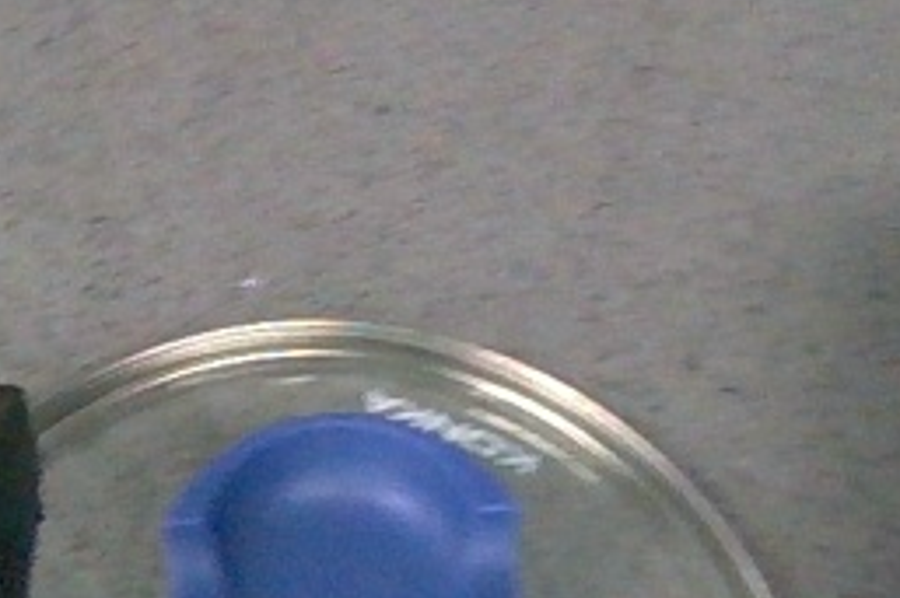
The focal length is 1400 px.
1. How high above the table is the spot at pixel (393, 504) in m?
0.054
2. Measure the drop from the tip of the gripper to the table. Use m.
0.153
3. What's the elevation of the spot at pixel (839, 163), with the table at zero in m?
0.000
